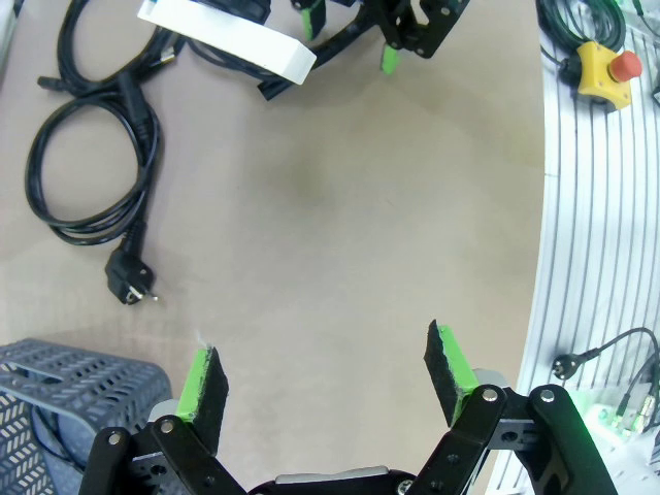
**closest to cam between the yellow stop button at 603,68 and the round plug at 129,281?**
The round plug.

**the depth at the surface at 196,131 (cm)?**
28.3 cm.

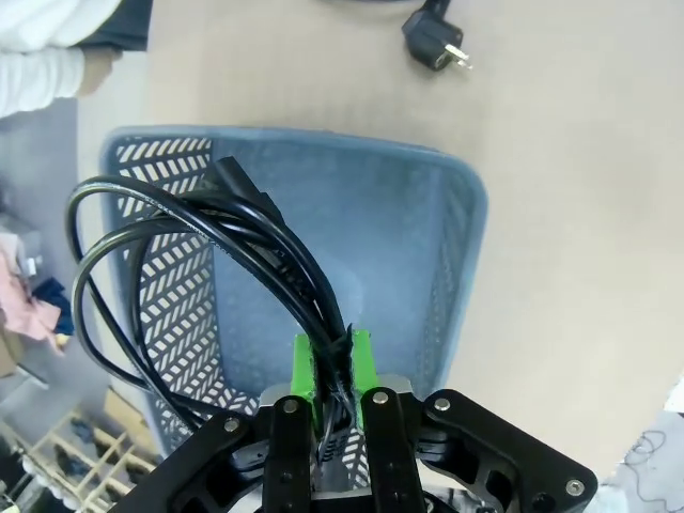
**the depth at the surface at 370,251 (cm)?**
31.6 cm.

